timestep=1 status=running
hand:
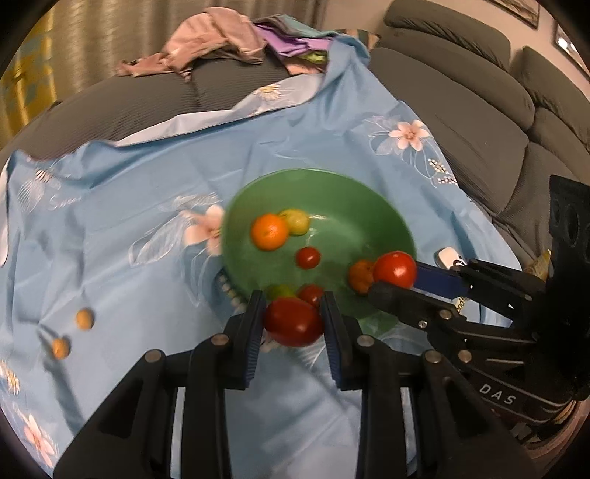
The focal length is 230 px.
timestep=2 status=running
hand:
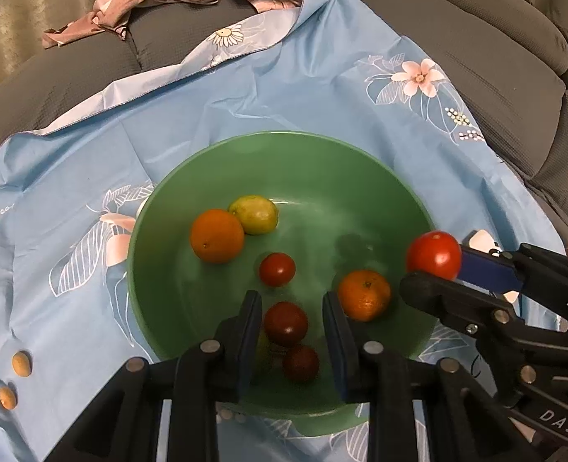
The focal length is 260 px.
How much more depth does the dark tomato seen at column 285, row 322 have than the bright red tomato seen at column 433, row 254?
2.9 inches.

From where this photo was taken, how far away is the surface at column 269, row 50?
15.6 inches.

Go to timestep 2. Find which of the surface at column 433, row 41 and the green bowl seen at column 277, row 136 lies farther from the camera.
The surface at column 433, row 41.

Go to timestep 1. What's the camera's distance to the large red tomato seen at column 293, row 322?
4.0 inches.

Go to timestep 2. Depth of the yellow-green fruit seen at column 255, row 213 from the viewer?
8.5 inches.

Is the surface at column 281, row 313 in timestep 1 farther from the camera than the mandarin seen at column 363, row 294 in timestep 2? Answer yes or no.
No.

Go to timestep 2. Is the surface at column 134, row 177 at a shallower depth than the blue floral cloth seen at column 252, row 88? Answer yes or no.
Yes.

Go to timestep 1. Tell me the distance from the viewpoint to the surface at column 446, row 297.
4.9 inches.

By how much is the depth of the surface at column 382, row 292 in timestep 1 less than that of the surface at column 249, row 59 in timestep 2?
10.8 inches.

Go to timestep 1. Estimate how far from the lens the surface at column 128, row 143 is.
13.3 inches.

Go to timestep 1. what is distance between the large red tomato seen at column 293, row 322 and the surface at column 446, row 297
4.1 inches.

